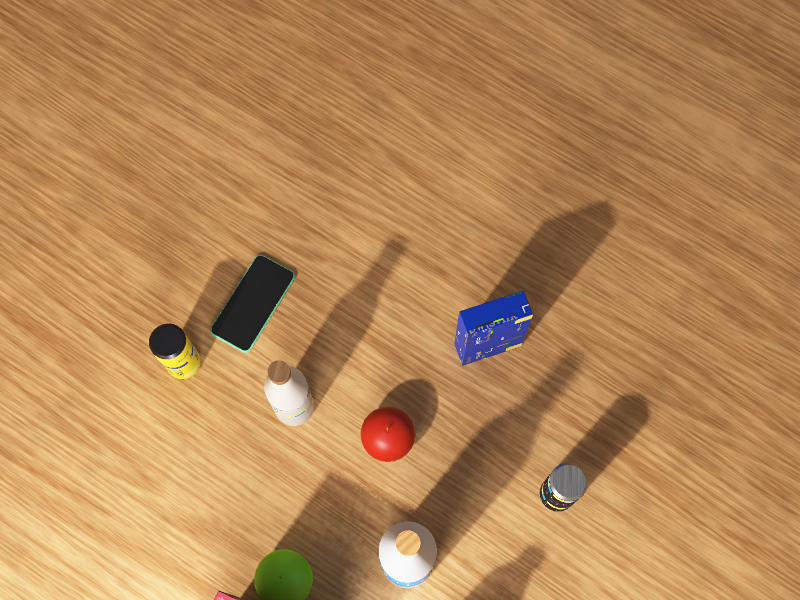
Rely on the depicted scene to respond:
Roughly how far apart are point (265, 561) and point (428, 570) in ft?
0.853

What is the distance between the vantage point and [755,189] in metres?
1.870

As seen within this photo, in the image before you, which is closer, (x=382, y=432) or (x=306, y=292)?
(x=382, y=432)

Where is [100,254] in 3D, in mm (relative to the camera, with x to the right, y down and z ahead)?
(-472, -72, 1843)

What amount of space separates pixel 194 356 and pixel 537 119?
67.3cm

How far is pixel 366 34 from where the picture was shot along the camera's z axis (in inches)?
76.89

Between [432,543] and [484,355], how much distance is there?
1.159 ft

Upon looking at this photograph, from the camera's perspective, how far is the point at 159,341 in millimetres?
1662

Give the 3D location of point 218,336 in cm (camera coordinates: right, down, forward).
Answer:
(-27.9, 5.6, 179.4)

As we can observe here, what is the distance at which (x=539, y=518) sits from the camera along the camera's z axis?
1.721 metres

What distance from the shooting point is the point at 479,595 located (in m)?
1.689

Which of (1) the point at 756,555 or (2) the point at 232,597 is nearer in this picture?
(2) the point at 232,597

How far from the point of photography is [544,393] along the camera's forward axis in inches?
69.88

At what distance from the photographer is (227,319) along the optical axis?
180.2cm

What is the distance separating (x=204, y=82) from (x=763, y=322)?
3.200 ft

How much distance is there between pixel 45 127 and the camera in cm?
190.6

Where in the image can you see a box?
(492, 327)

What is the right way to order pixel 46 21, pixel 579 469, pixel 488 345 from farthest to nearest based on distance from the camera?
pixel 46 21 > pixel 488 345 > pixel 579 469
